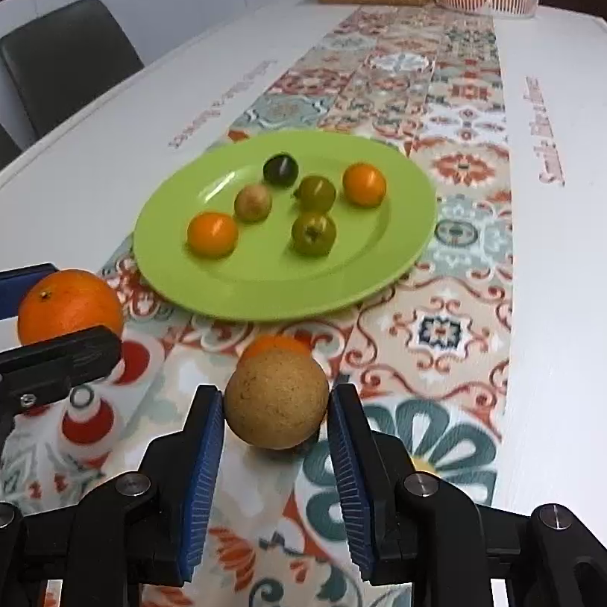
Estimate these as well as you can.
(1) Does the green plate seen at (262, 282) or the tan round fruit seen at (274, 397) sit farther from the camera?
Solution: The green plate, by depth.
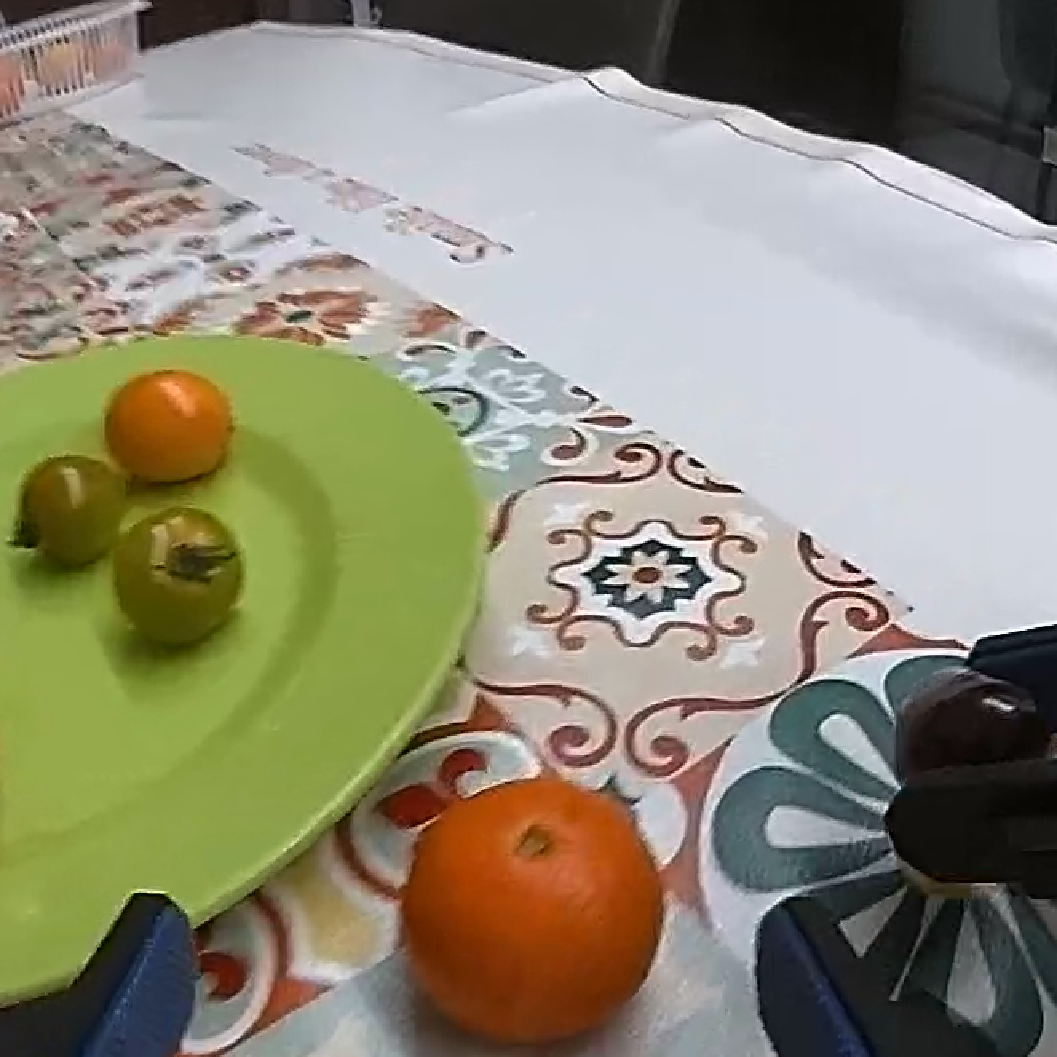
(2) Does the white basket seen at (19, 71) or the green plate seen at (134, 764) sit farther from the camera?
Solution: The white basket, by depth.
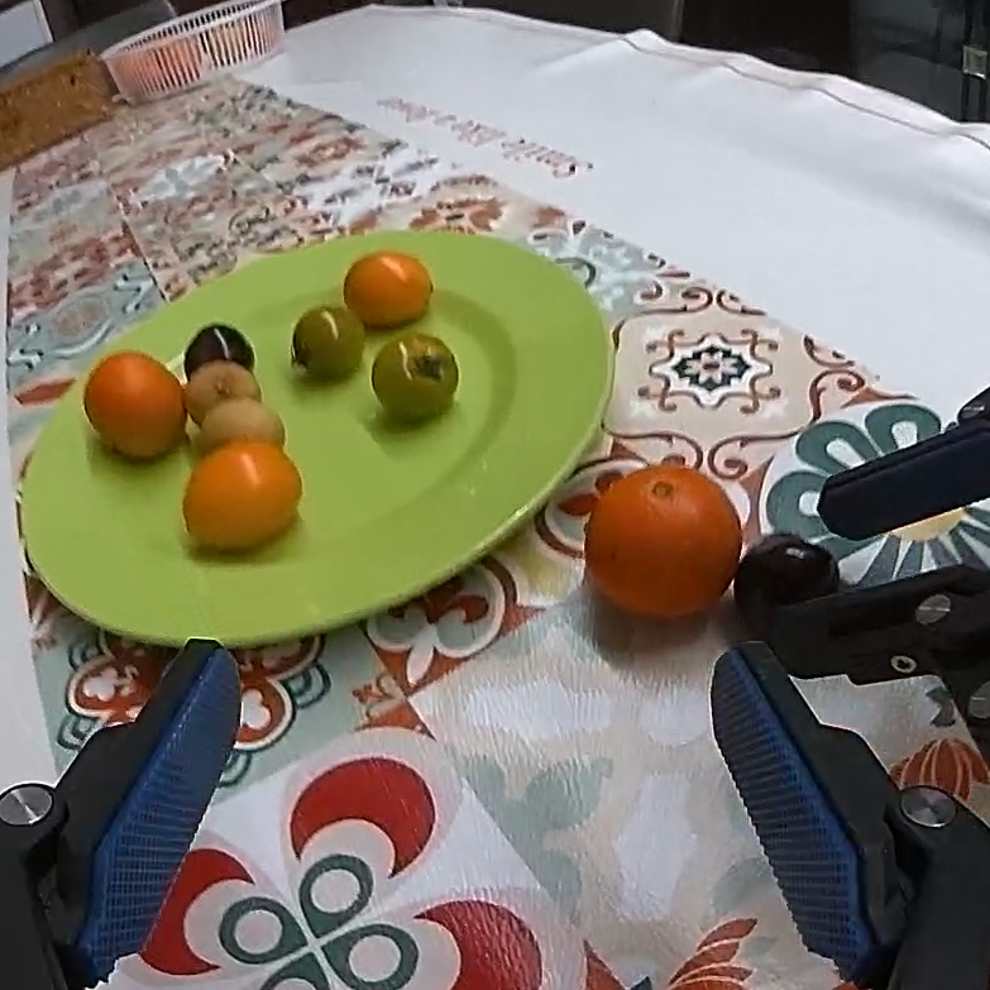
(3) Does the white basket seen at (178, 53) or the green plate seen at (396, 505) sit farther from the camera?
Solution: The white basket, by depth.
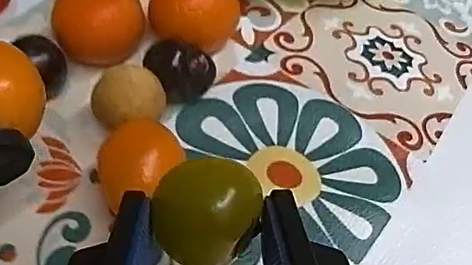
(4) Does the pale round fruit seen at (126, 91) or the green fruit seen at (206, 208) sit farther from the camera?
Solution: The pale round fruit, by depth.
